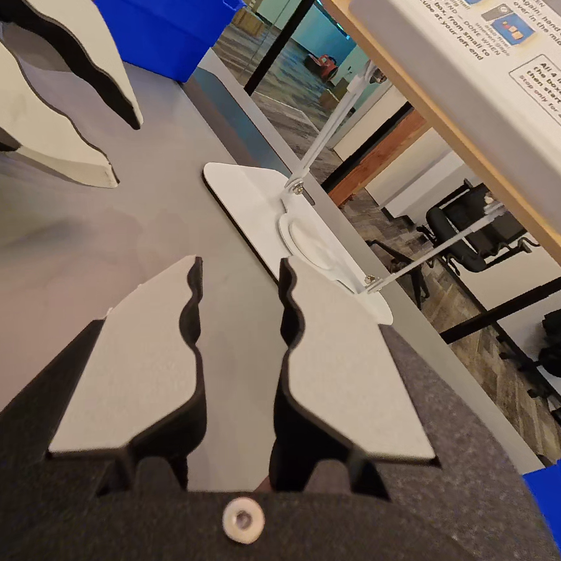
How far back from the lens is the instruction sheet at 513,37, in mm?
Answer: Depth: 257 mm.
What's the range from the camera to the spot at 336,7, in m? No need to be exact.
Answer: The camera is 0.26 m from the spot at 336,7.
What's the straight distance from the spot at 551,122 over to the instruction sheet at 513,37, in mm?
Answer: 70 mm
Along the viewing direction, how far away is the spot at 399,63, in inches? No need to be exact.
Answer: 10 in, roughly.
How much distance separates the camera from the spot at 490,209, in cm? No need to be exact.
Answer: 26 cm from the camera.
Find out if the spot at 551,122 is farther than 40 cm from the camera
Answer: no
